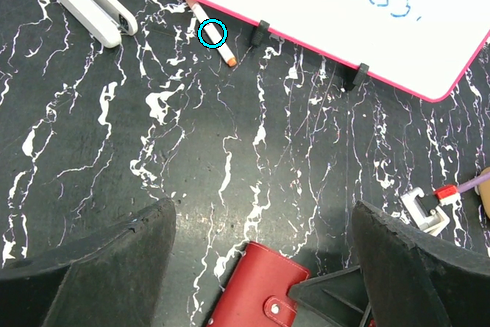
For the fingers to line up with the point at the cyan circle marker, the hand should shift 6.9 cm to the left.
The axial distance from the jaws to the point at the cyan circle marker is 30.9 cm.
